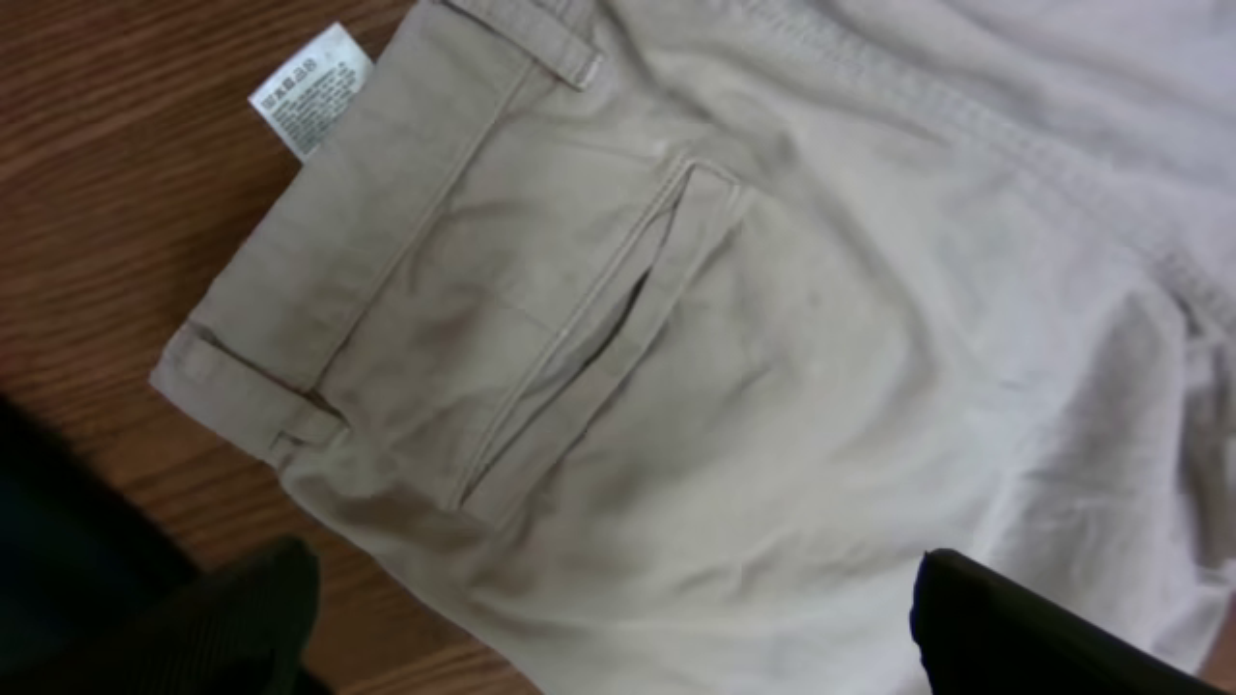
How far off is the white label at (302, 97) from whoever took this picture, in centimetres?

About 19.4 cm.

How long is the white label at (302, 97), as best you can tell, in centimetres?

About 3.7 cm.

